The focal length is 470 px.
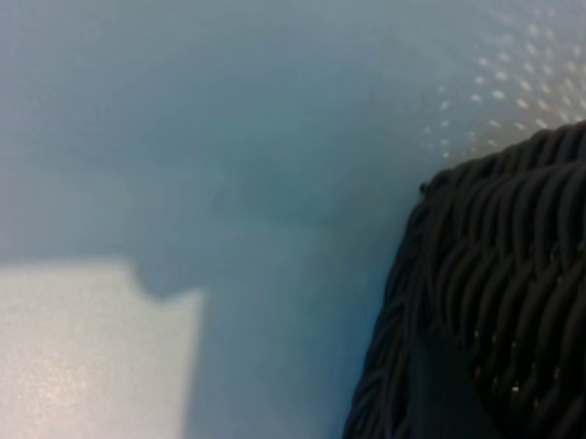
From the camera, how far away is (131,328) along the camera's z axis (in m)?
0.142

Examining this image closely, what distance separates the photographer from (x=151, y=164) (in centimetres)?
13.1

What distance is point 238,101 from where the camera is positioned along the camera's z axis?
0.138m

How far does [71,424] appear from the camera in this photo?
142 mm

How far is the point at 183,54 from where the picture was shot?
0.127 metres

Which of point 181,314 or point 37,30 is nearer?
point 37,30

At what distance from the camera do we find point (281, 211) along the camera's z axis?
154 mm

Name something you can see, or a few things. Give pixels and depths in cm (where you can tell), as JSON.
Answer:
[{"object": "pale table", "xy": [184, 137], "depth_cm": 13.4}, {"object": "dark weave", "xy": [494, 303]}]

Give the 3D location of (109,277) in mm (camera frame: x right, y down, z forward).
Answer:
(-54, 20, 135)

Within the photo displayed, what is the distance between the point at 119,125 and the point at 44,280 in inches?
1.81

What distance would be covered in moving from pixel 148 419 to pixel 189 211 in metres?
0.070

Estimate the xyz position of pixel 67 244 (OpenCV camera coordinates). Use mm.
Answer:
(-62, 10, 128)

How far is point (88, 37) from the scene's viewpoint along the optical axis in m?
0.117

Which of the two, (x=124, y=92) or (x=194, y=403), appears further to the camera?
(x=194, y=403)

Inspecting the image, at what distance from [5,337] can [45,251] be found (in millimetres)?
25

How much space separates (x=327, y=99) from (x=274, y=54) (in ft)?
0.074

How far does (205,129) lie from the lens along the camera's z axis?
0.445ft
